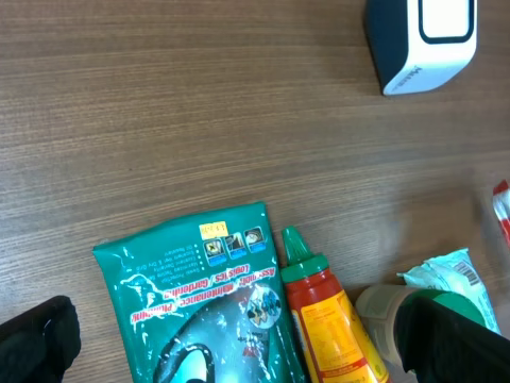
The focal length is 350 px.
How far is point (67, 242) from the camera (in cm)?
26.1
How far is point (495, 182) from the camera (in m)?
0.400
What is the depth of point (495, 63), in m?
0.438
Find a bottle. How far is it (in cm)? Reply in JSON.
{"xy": [340, 351], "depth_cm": 25.4}
